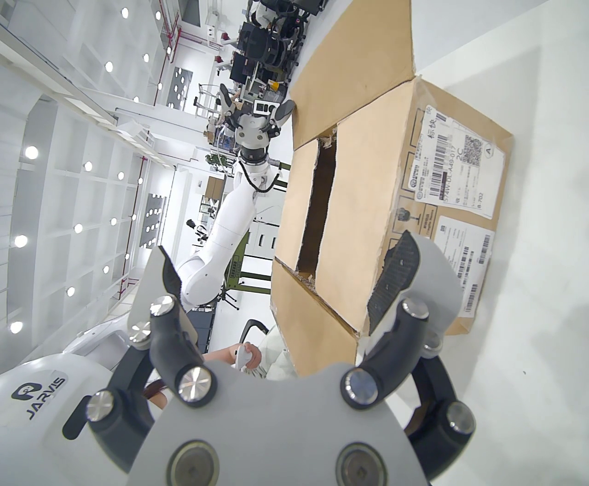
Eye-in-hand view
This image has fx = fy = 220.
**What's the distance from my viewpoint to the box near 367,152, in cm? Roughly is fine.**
22 centimetres

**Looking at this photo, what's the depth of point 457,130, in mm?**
196 millimetres

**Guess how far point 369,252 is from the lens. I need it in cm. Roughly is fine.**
20 centimetres

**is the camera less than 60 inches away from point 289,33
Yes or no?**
no

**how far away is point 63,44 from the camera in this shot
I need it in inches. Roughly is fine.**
126 inches

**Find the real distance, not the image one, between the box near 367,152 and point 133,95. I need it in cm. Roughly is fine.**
737 centimetres

